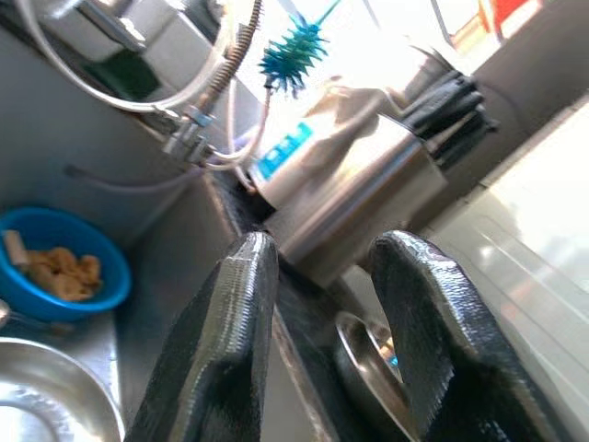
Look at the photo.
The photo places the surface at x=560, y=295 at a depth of 22.5 inches.
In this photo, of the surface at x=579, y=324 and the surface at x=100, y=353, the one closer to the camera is the surface at x=100, y=353.
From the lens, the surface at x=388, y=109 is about 20.6 inches away.
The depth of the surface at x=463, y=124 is 19.1 inches.
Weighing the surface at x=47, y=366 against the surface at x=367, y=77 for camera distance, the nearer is the surface at x=47, y=366.
